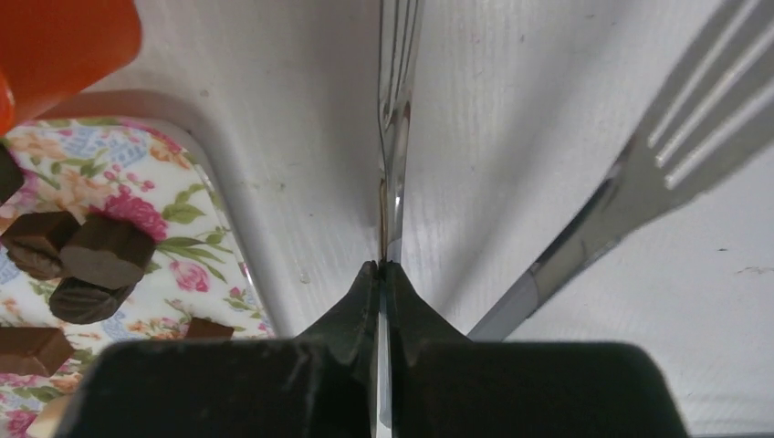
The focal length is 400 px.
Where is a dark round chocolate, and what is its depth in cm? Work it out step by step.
Location: (84, 303)
Edges: (50, 297), (119, 306)
Apparent size = sqrt((119 - 50)**2 + (306 - 297)**2) = 70 px
Physical size ~ 2.8 cm
Depth = focal length * physical size / apparent size = 400 * 2.8 / 70 = 16.0 cm
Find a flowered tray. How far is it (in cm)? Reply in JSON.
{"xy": [106, 166], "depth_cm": 13.7}
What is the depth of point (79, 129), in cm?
12.8
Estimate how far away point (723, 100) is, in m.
0.125
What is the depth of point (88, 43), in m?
0.089
